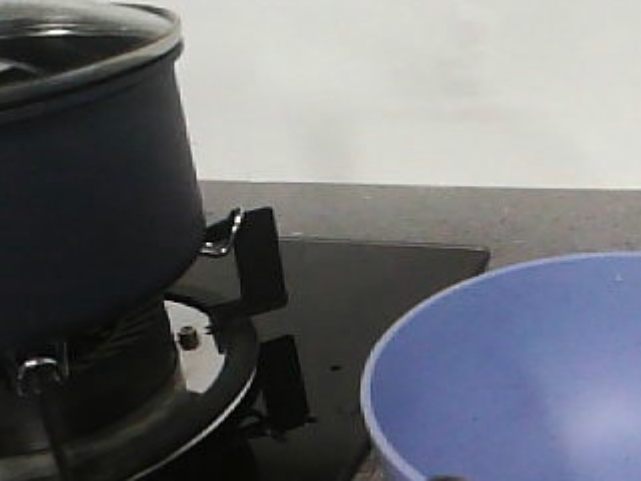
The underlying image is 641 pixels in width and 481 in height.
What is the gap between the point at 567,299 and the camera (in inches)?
13.27

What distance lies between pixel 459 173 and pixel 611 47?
0.409 ft

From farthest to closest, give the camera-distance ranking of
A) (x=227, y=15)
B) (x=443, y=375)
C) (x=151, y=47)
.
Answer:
1. (x=227, y=15)
2. (x=151, y=47)
3. (x=443, y=375)

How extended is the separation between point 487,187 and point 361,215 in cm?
8.3

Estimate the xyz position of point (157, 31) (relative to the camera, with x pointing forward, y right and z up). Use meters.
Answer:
(0.377, -0.060, 0.077)

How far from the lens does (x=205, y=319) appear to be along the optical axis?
18.06 inches

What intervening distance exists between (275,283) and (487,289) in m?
0.15

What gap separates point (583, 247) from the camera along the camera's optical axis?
1.676 feet

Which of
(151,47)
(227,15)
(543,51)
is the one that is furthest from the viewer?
(227,15)

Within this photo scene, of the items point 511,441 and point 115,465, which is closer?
point 511,441

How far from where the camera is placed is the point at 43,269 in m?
0.34

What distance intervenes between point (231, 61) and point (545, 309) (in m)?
0.37

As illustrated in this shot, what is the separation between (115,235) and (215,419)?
0.286 feet

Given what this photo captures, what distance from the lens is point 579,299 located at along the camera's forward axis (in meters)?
0.34

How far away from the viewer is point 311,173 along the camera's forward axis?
2.184ft

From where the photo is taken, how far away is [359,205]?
2.005 feet

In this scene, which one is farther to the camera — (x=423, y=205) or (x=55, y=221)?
(x=423, y=205)

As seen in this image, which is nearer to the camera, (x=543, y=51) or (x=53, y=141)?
(x=53, y=141)

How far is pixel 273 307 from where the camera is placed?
45.6 cm

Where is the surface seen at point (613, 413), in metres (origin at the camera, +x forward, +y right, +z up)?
(0.336, 0.103, -0.061)

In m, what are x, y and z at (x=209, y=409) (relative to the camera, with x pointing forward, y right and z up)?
(0.394, -0.044, -0.068)

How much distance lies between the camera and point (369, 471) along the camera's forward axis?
359mm

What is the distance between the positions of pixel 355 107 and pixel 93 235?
1.033ft
